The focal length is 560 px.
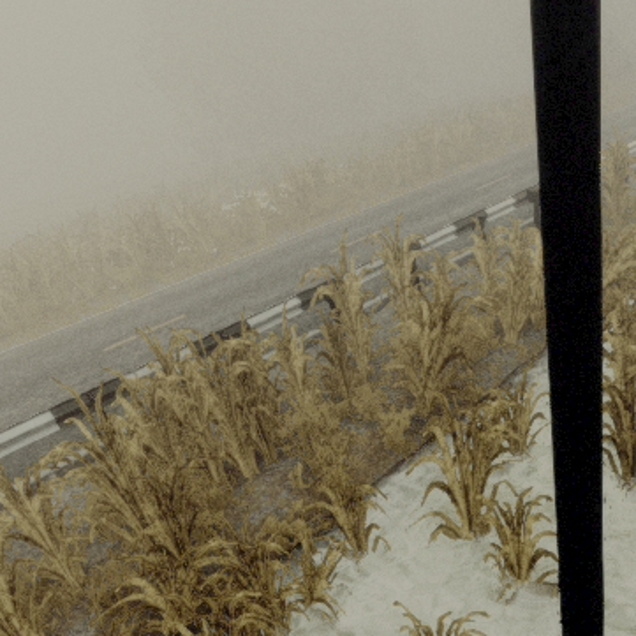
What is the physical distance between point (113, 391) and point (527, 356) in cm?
576

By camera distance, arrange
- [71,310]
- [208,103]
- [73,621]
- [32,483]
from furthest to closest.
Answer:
[208,103] → [71,310] → [32,483] → [73,621]

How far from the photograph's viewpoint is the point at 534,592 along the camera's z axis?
4.31 m

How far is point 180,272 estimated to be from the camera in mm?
18016

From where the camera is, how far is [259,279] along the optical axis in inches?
543

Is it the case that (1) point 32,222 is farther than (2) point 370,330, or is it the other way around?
(1) point 32,222

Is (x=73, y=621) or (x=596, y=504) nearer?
(x=596, y=504)

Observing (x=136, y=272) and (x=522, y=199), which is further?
(x=136, y=272)

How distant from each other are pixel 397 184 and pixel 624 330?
17.9m

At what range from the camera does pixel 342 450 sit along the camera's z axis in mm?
5892

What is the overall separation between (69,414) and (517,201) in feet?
32.2

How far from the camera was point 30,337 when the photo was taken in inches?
585

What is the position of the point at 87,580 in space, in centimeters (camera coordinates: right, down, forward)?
(-223, 259, 547)

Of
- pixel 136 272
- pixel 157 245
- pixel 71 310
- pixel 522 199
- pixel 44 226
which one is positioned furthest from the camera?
pixel 44 226

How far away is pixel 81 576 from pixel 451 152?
77.7ft

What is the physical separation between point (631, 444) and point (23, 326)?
1508 centimetres

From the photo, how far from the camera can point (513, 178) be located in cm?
1772

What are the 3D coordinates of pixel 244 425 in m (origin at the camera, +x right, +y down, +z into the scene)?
(-0.79, 1.22, 6.23)

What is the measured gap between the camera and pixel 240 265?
16.0 meters
